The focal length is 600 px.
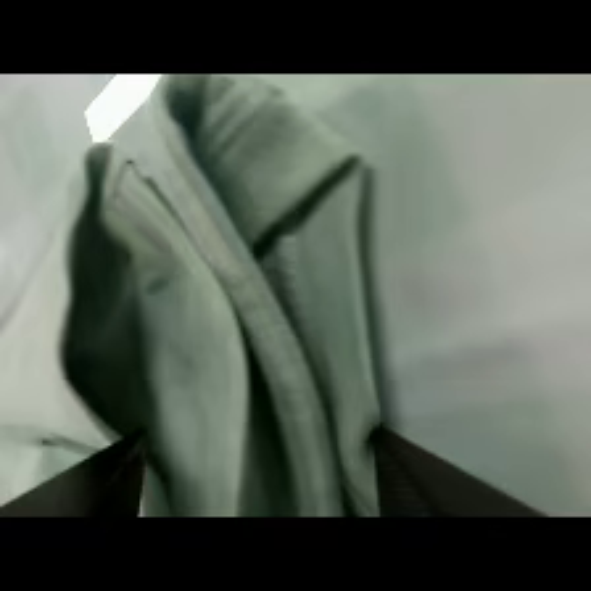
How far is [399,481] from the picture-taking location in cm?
16.6

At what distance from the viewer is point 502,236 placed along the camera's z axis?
13.6 cm

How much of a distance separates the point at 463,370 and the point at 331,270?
44mm

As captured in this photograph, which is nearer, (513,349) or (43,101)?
(513,349)

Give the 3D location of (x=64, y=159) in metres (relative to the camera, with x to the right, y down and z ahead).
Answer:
(-0.080, -0.071, 0.253)

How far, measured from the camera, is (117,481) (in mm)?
160

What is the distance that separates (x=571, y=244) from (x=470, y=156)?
0.096 feet

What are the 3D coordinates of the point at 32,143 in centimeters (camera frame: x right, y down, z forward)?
(-9.9, -8.2, 26.8)

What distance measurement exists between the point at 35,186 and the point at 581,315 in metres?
0.232

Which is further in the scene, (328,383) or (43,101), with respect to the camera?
(43,101)

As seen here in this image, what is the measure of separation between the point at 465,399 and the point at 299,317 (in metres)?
0.050

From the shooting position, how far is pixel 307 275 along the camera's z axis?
0.171m

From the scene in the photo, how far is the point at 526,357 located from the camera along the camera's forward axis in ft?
0.456

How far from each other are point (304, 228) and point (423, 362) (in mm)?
50

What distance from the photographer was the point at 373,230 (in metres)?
0.161

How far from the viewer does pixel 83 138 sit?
24.0 cm

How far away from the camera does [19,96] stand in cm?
26.7

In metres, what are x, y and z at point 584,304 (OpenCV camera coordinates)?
(0.069, -0.005, 0.129)

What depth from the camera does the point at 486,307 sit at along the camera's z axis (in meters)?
0.140

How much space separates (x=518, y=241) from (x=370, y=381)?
2.12 inches

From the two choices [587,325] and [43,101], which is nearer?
[587,325]
